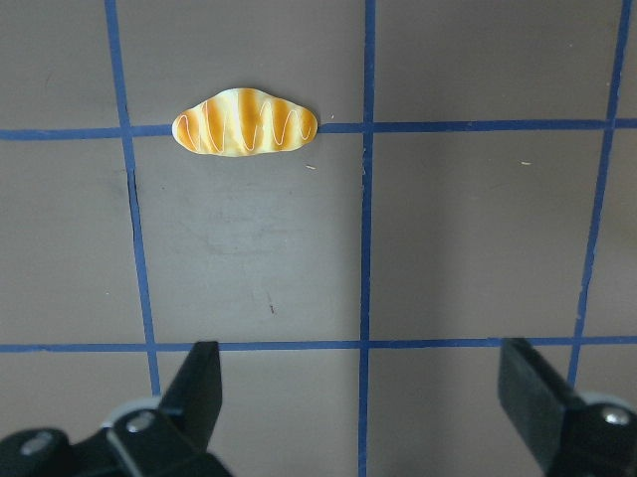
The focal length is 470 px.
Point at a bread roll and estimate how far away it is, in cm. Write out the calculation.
Location: (246, 125)
Opposite edges: (173, 122), (318, 122)
Size in pixels = 318 − 173 = 145 px
True size ≈ 13.5 cm
Distance = focal length × true size ÷ size in pixels = 470 × 13.5 ÷ 145 = 43.8 cm
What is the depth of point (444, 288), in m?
0.509
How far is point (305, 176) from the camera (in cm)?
47.4
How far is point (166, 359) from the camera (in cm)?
53.2
